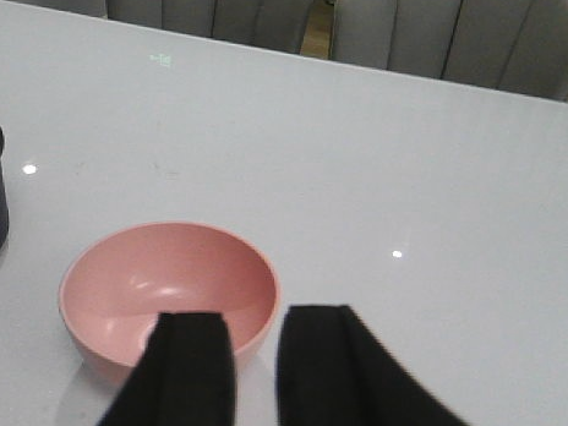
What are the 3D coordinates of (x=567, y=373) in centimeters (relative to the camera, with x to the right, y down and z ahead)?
(19.6, 11.1, 44.4)

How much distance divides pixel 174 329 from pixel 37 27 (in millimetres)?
917

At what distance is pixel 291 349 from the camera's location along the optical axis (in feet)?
0.324

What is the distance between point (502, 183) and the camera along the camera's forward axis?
658 millimetres

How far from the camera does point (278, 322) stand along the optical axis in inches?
17.42

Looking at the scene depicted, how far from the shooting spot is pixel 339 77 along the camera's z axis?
85.4cm

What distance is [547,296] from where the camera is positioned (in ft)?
1.675

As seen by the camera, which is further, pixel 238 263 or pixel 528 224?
pixel 528 224

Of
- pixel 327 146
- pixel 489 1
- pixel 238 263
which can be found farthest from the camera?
pixel 489 1

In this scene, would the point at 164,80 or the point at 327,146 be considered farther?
the point at 164,80

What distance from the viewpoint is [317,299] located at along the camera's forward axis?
47.2 cm

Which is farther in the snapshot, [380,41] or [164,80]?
[380,41]

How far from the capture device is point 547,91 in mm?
1190

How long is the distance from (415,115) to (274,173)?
24.9 cm

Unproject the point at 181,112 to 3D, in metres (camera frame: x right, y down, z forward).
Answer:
(-0.123, -0.121, 0.713)

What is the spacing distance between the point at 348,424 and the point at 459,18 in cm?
132.2

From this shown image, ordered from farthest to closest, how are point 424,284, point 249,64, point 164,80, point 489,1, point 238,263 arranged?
point 489,1 → point 249,64 → point 164,80 → point 424,284 → point 238,263

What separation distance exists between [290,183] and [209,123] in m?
0.149

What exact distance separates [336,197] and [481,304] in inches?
6.71

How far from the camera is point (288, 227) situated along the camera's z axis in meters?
0.547

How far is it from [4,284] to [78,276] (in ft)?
0.318

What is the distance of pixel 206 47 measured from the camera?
0.900 metres

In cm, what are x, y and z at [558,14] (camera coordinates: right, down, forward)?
(51.1, -37.2, 116.1)
